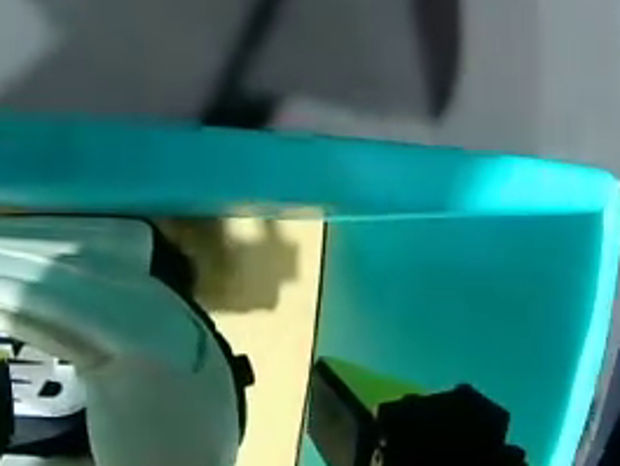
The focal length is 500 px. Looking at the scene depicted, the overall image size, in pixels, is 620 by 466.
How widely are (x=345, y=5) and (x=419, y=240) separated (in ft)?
0.400

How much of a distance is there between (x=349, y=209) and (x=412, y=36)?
193 millimetres

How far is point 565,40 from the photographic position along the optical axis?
27.4 centimetres

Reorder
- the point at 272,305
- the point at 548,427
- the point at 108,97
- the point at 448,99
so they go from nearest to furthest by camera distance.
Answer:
1. the point at 548,427
2. the point at 108,97
3. the point at 272,305
4. the point at 448,99

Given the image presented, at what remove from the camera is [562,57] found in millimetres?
273

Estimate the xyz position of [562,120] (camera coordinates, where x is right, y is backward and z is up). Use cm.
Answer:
(16.2, -27.5, 6.3)

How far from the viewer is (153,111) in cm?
18.2

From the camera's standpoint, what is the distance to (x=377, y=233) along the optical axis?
171mm

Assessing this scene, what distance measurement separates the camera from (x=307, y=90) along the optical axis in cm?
20.7

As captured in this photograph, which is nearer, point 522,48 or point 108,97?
point 108,97

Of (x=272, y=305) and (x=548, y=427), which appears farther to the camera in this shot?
(x=272, y=305)

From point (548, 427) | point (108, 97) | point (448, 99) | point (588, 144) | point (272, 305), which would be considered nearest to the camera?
point (548, 427)

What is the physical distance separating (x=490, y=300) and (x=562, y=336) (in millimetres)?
25

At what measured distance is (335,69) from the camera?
211mm

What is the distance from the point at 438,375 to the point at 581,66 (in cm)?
25.2

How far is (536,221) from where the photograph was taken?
0.341ft

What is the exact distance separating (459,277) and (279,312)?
0.095m

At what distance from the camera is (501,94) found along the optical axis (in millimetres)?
251

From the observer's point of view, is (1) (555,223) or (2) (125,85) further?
(2) (125,85)

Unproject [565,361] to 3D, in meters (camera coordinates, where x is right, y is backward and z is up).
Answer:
(0.057, -0.095, -0.028)

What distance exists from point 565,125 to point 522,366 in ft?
0.734

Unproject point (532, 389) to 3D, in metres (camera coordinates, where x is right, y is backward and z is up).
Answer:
(0.053, -0.103, -0.036)

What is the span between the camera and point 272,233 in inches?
7.89
